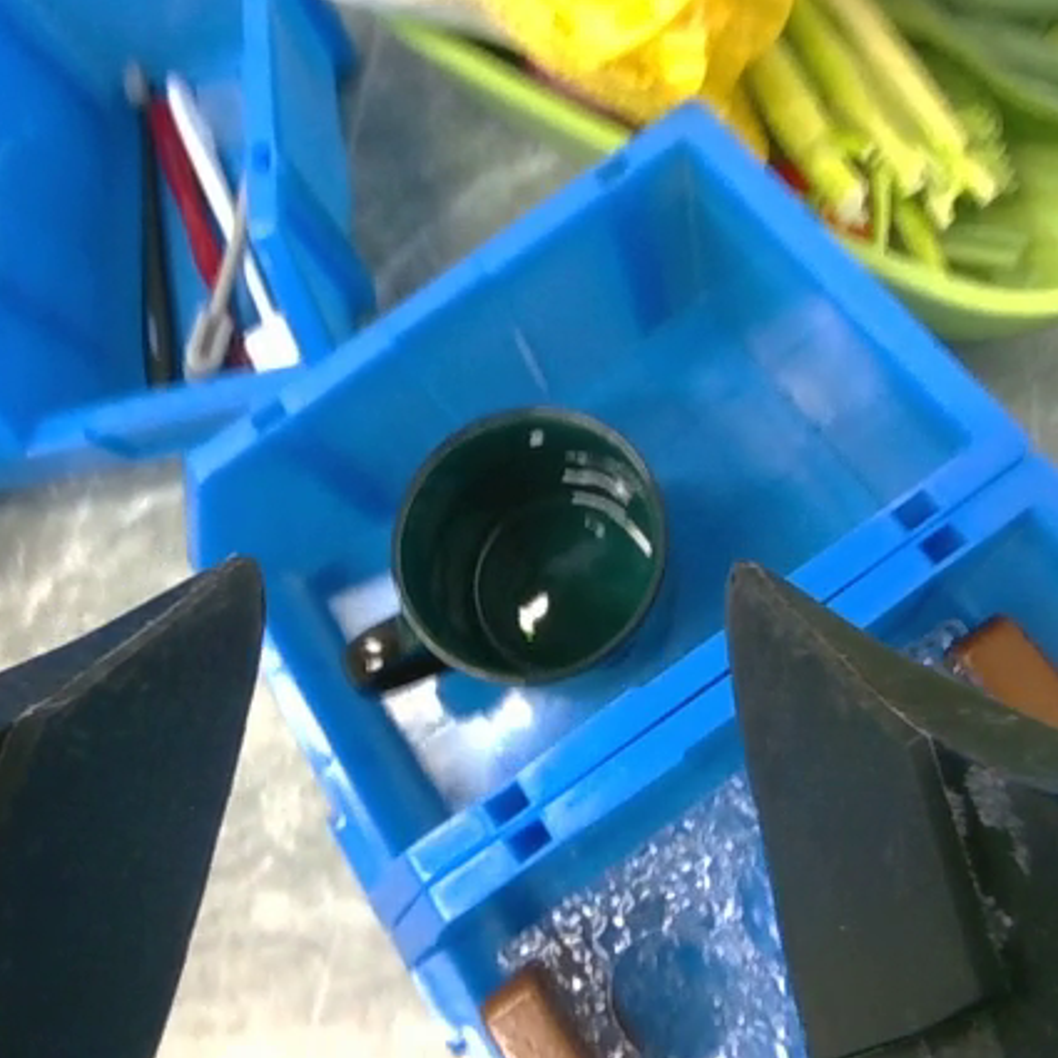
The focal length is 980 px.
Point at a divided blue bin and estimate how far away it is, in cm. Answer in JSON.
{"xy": [673, 299], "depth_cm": 39.5}
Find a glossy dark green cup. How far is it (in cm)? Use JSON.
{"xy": [531, 529], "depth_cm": 38.2}
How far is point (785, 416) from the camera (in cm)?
38.8
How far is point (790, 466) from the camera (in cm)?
38.2
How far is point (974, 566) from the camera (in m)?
0.27
